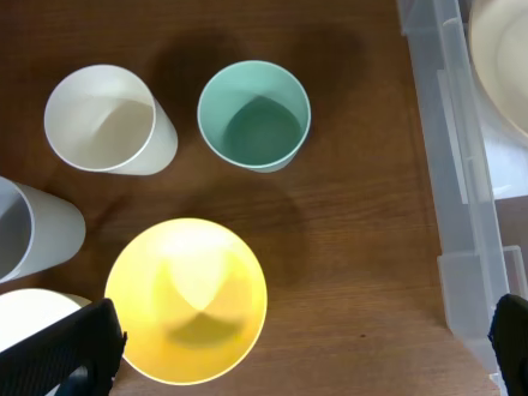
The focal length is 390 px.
> Placing cropped thumbnails of the white cup @ (111, 132) and the mint cup @ (255, 115) side by side in their original left-to-right order, which would be at the left end, the mint cup @ (255, 115) or the white cup @ (111, 132)?
The white cup.
> If a visual-servo error is the white cup @ (111, 132)'s pixel position minus the mint cup @ (255, 115)'s, does the x part of that error point right or left?
Left.
